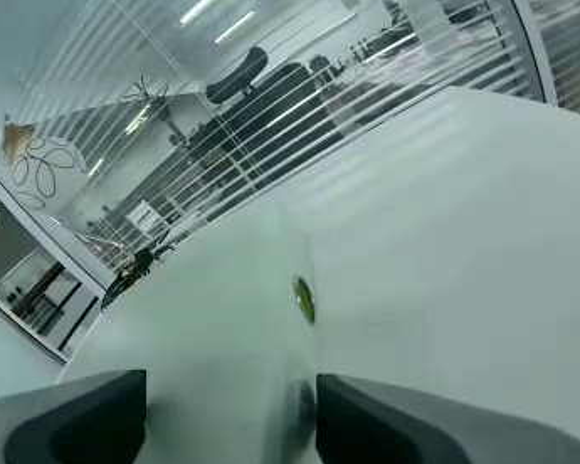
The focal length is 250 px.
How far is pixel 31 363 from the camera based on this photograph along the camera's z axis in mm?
757

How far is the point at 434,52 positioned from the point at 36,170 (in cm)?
61.1

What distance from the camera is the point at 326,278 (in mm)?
189

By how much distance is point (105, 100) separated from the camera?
0.35 meters

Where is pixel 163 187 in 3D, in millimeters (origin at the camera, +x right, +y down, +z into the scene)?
(-234, -88, 438)

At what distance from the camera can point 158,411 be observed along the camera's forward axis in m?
0.08

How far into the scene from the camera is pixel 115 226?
47.8 cm

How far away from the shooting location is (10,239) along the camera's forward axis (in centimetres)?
238.5

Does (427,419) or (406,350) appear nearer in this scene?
(427,419)

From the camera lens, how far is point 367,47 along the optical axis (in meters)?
0.34

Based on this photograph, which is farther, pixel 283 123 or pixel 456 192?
pixel 283 123

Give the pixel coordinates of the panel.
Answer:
[216,397]

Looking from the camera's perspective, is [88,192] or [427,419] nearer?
[427,419]

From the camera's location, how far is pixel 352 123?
0.39 m

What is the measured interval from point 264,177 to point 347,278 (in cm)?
29.3

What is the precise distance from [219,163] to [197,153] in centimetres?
4.2

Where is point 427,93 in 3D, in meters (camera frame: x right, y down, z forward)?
(0.214, -0.208, 0.356)

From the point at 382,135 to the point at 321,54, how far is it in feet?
0.48
